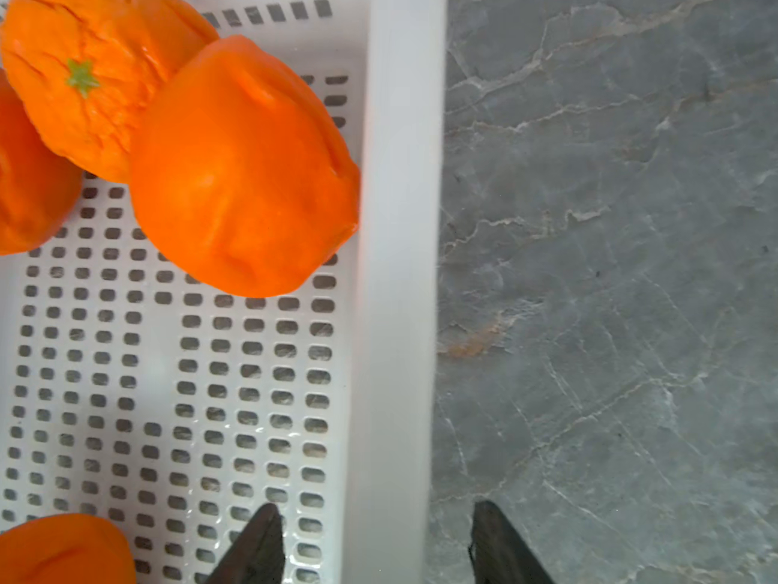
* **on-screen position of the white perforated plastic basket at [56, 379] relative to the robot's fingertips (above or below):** above
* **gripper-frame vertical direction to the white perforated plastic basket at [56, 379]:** down
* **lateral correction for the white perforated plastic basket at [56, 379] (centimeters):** 16.8 to the left
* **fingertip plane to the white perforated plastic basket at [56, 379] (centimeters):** 10.3
